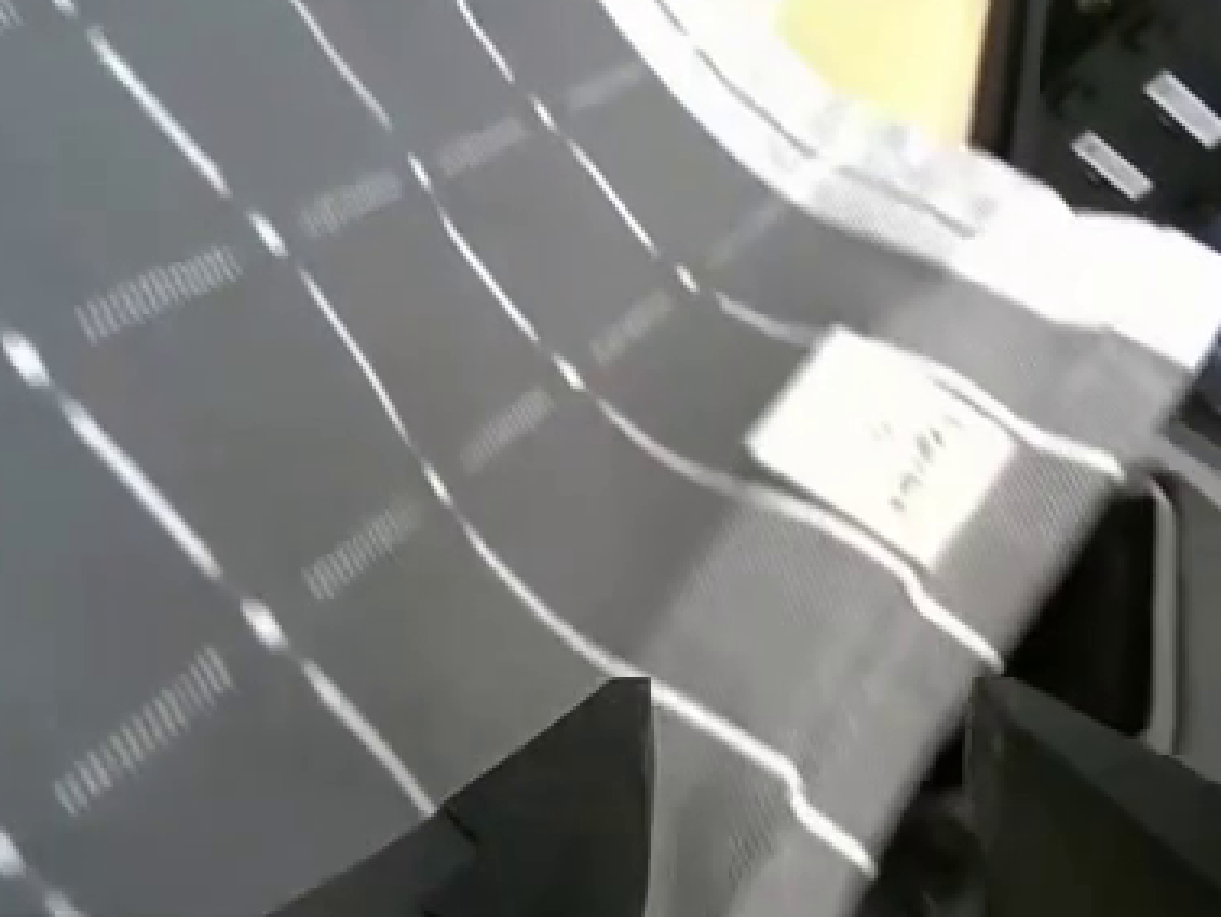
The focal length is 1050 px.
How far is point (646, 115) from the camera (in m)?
0.19
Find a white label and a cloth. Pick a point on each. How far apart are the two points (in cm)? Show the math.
White label: at (882, 442), depth ≈ 15.5 cm
Cloth: at (247, 293), depth ≈ 13.5 cm
Gap in the image plane ≈ 8.7 cm
Depth gap = 15.5 − 13.5 = 2.0 cm
Distance = √(gap in the image plane² + depth gap²) = √(8.7² + 2.0²) = 8.9 cm
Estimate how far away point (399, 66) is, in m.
0.16
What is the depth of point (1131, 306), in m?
0.17
